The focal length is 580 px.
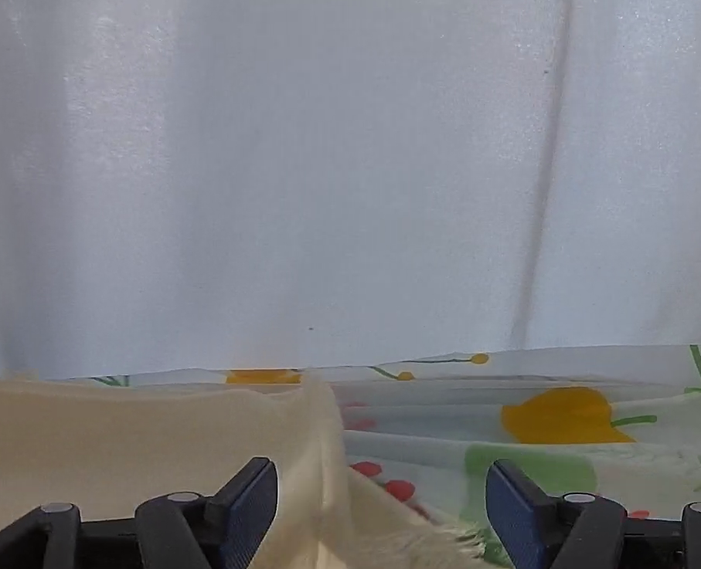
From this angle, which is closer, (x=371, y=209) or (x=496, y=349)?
(x=371, y=209)

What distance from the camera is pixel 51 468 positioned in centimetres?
22.2

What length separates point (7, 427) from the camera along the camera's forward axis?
24.0 centimetres

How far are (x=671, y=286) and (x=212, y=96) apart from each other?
0.286 meters

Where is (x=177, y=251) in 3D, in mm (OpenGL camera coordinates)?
(-95, 19, -308)

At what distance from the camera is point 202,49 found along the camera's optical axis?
25.6 cm

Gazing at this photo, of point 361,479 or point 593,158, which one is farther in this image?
point 593,158

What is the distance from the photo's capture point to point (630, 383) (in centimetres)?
30.2

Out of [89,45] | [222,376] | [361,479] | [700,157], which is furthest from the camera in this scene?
[222,376]

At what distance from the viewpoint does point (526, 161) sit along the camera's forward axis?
0.952ft

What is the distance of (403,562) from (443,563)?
0.046 feet

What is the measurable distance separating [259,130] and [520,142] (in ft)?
0.436

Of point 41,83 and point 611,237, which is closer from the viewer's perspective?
point 41,83

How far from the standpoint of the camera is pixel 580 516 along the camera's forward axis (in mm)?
83

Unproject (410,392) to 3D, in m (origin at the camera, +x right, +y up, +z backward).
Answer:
(0.032, -0.058, -0.305)

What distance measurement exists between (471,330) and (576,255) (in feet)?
0.256

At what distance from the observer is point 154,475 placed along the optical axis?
0.730ft

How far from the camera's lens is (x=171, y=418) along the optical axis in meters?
0.252

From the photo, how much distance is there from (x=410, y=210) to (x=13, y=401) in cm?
23.1

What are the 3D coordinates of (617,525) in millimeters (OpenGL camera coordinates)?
(42, -37, -77)

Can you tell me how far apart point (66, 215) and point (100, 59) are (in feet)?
0.285

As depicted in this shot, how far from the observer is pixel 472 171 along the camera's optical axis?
294mm

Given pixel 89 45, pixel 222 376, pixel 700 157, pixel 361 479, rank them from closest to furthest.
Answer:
pixel 361 479
pixel 89 45
pixel 700 157
pixel 222 376
